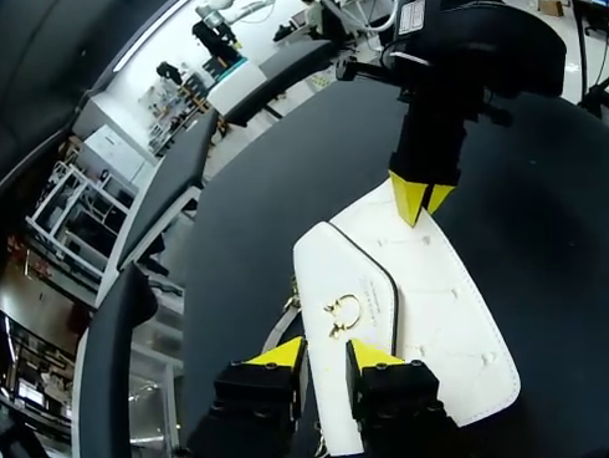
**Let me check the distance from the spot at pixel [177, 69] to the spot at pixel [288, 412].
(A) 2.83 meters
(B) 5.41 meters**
(B) 5.41 meters

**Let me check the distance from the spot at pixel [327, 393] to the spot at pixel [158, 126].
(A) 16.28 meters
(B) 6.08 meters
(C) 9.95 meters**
(B) 6.08 meters

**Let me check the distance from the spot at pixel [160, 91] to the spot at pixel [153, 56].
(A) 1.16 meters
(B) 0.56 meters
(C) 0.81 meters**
(C) 0.81 meters

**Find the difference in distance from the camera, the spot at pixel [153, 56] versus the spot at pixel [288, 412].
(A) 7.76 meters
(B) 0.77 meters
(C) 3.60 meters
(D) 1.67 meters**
(C) 3.60 meters

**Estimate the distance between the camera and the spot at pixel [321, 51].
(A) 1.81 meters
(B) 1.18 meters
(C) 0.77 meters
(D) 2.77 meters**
(B) 1.18 meters

